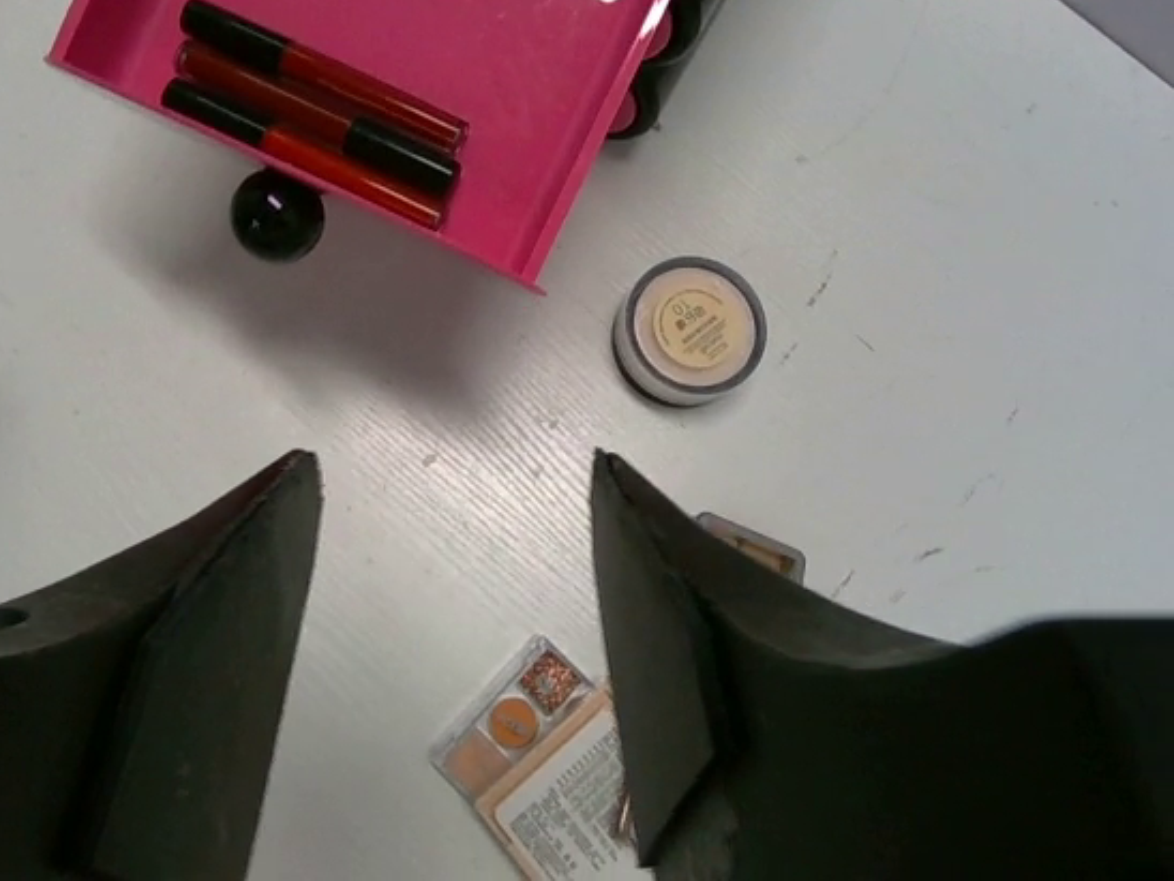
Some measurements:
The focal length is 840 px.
Question: Estimate the black knob's real width, not how big it looks in the image.
Options: 0.01 m | 0.03 m
Answer: 0.03 m

Question: How far does the camera sit from the black knob?
Options: 0.19 m | 0.39 m | 0.27 m
Answer: 0.27 m

